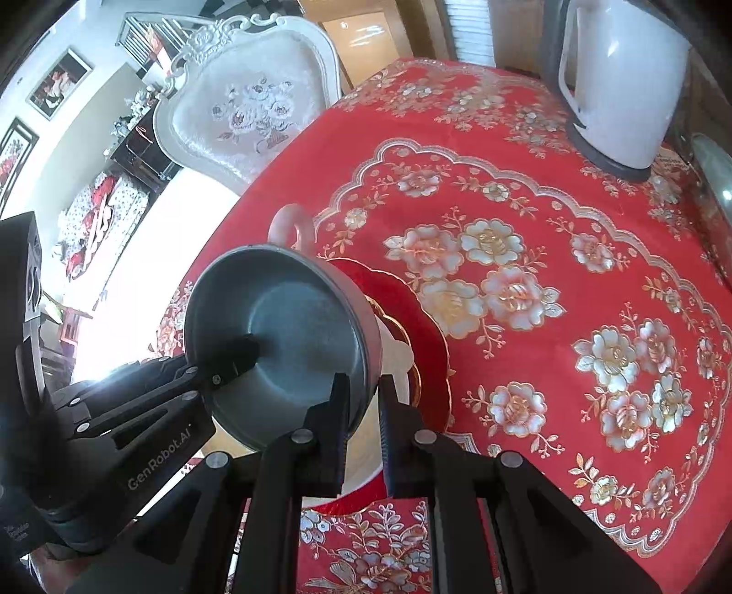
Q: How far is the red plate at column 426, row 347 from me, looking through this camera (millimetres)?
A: Approx. 187mm
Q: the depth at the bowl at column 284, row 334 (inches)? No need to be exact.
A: Approx. 6in
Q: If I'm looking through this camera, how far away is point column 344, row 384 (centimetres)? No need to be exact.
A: Approx. 11cm
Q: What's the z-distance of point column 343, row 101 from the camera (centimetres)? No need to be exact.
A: Approx. 40cm
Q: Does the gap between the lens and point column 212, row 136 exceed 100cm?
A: Nope
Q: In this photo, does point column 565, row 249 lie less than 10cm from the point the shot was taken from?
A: Nope
